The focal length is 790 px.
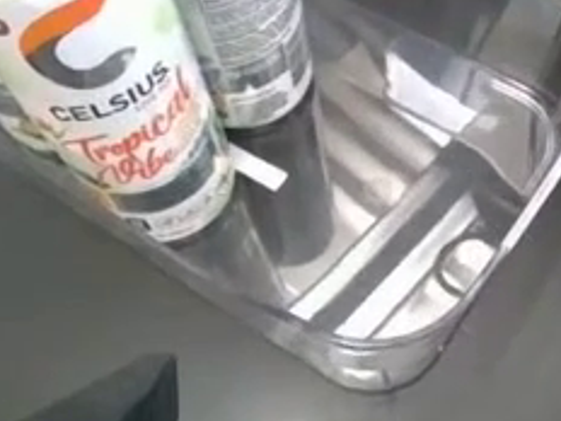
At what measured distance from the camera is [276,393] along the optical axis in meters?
0.30

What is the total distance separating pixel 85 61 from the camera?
214mm

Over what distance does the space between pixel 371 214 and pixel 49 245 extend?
5.39 inches

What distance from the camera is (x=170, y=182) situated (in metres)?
0.28

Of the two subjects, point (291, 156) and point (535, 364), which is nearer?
point (535, 364)

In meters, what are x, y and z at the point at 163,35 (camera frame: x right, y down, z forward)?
(-0.034, -0.050, 0.231)

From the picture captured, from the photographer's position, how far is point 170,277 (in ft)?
1.06

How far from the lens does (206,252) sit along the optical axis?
324 millimetres

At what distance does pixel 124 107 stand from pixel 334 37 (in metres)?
0.15

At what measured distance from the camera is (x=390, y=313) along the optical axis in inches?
11.93

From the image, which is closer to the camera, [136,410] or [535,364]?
[136,410]

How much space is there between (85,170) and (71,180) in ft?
0.18

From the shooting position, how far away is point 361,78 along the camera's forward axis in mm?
350

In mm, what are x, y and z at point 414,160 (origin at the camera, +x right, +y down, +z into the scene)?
(57, -20, 330)

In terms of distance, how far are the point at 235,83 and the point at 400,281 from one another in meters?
0.10

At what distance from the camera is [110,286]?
324mm

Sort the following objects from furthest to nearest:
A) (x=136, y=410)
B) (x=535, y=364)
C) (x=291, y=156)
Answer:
(x=291, y=156) > (x=535, y=364) > (x=136, y=410)

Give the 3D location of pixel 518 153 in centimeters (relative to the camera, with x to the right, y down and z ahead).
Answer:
(10.0, -2.3, 32.5)

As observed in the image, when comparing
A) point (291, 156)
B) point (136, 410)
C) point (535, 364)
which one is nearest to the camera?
point (136, 410)

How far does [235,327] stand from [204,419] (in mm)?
38

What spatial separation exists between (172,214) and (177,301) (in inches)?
1.56

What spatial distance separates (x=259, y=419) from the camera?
0.960 feet
